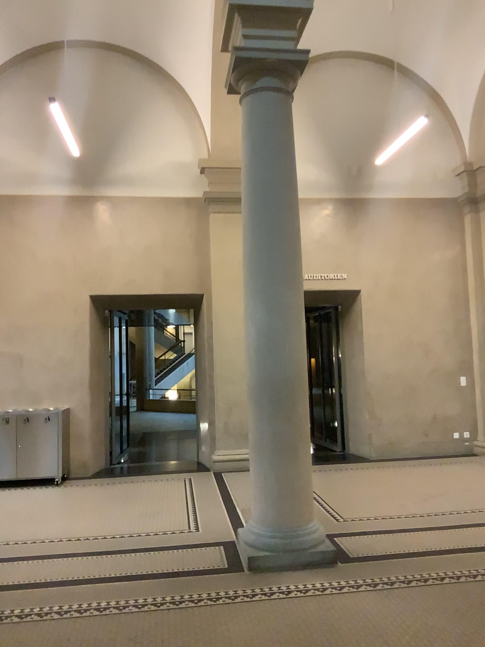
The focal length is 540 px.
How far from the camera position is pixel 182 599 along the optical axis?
3.61 meters

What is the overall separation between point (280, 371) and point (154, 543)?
185cm

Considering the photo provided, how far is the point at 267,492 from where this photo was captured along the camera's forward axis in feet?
14.3

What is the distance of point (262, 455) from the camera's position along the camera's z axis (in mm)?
4418

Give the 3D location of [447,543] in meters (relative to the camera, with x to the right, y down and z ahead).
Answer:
(1.71, 1.88, 4.45)

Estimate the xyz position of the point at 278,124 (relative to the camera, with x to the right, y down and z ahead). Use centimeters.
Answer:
(32, -166, 464)

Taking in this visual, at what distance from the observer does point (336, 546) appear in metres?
4.48

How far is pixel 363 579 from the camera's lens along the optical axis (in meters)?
3.80

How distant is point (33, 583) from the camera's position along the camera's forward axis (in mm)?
3807

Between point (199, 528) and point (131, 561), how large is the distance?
0.89 m

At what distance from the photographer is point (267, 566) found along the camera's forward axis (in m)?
4.09

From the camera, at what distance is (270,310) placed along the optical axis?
4.45 metres

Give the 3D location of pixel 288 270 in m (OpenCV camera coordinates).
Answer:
(0.39, -0.38, 4.47)

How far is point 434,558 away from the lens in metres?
4.16
